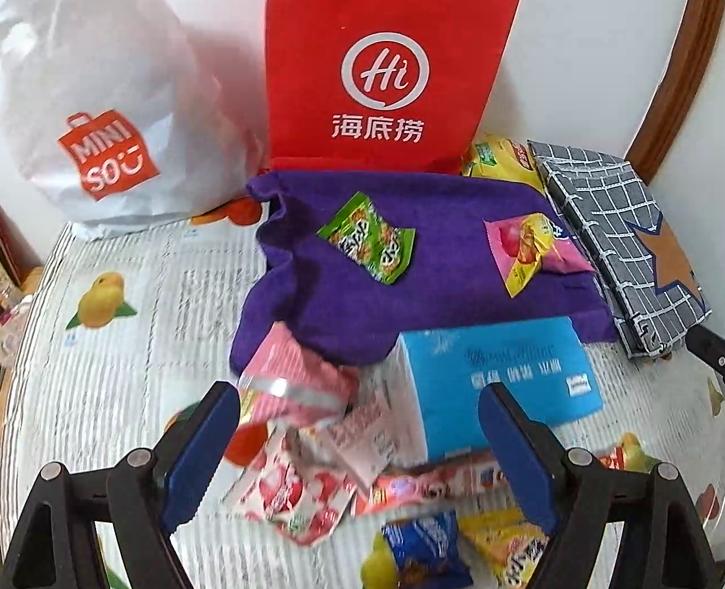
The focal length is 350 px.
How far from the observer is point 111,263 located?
0.29m

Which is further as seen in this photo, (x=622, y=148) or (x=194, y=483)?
(x=622, y=148)

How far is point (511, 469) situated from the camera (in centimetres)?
8.2

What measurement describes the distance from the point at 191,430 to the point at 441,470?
0.573 feet

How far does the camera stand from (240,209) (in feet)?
1.18

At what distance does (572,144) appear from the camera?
50.1cm

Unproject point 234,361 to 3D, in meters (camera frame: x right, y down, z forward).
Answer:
(-0.097, 0.050, 0.246)

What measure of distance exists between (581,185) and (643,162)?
11.00 inches

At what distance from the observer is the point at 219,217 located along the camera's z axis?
34.5 centimetres

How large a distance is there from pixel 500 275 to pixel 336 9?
0.30 m

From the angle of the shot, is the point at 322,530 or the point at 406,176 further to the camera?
the point at 406,176

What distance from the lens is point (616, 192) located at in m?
0.42

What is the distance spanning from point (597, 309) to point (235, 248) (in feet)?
1.22

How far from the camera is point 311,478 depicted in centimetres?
19.6

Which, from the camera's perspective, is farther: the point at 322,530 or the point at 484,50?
the point at 484,50

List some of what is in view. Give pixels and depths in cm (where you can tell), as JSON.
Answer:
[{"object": "white bag", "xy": [102, 100], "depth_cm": 18.6}, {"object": "blue box", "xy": [501, 381]}, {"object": "red bag", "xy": [383, 67], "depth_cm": 27.2}, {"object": "green snack packet", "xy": [368, 236], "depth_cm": 29.6}]

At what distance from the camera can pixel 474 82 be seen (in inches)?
11.33

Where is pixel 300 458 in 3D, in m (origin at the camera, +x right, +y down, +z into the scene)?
(-0.043, 0.113, 0.217)
